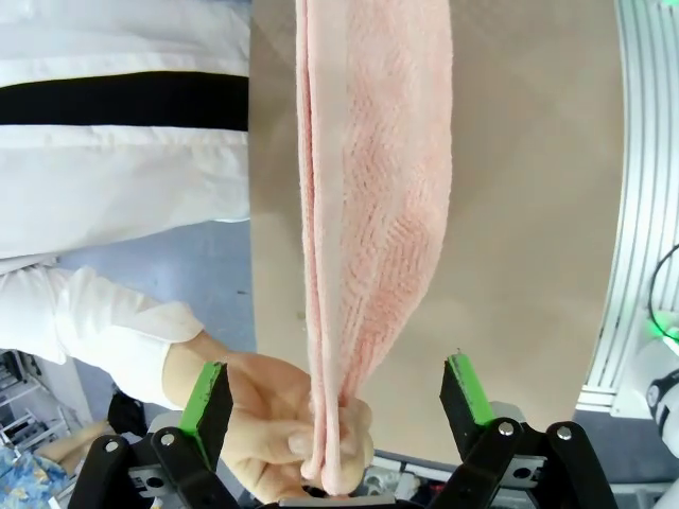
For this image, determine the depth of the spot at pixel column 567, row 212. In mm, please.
~474 millimeters

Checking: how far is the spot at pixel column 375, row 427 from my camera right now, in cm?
~67.6 centimeters

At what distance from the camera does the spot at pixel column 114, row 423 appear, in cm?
~228.5 centimeters

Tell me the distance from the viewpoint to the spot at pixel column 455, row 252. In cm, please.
~55.0 centimeters

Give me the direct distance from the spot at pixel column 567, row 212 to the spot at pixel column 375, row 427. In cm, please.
~50.1 centimeters

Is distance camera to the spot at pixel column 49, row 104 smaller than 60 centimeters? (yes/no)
yes

